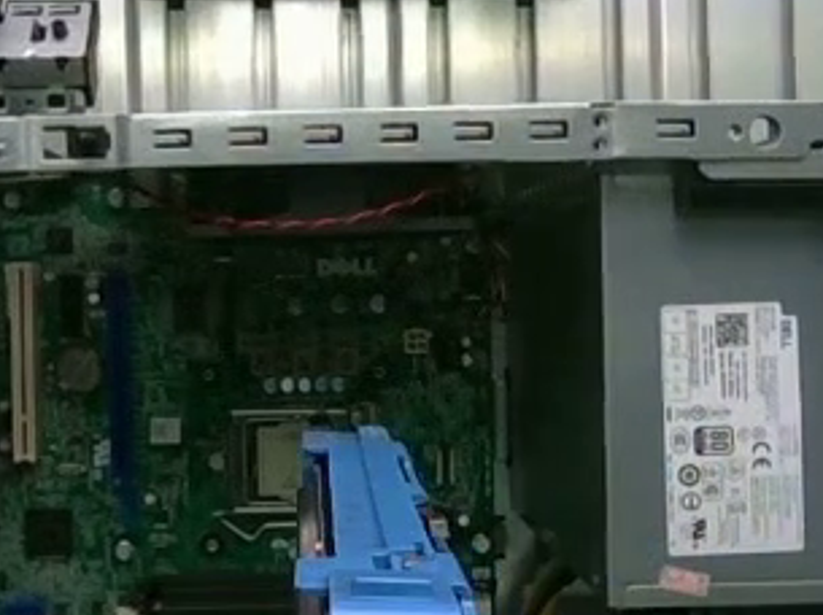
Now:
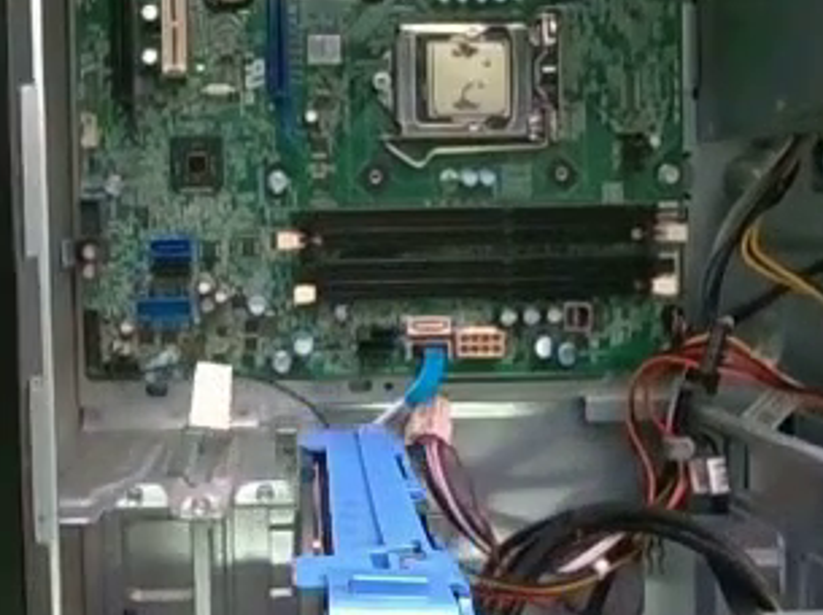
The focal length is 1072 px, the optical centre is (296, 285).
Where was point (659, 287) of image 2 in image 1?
out of view
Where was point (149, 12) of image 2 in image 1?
[2, 403]
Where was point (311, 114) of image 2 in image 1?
[153, 490]
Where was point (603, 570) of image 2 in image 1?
out of view
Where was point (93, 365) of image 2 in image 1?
out of view
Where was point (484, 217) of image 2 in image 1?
hidden
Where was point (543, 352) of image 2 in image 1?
out of view
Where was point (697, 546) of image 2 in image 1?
out of view
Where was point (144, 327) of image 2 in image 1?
out of view
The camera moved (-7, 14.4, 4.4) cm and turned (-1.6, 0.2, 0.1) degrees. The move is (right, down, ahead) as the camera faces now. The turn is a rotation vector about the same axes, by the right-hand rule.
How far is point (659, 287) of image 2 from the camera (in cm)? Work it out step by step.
Match in image 1: out of view, so can't triangulate
Estimated depth ≈ 40.9 cm
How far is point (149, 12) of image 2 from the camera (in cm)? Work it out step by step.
Match in image 1: (2, 403)
Lens distortion: small
Without the rotation = (2, 403) rotated by (1.6, -0.2, -0.1) degrees = (-1, 373)
Parallax in y = 373 - 12 = 361 px
Pixels from centre = 373 - 285 = 88 px
Depth = (focal length × move down - pixels from centre × move ahead) / parallax = (1072 × 14.4 - 88 × 4.4) / 361 = (15436.8 - 387.2) / 361 = 15049.6 / 361 = 41.7 cm
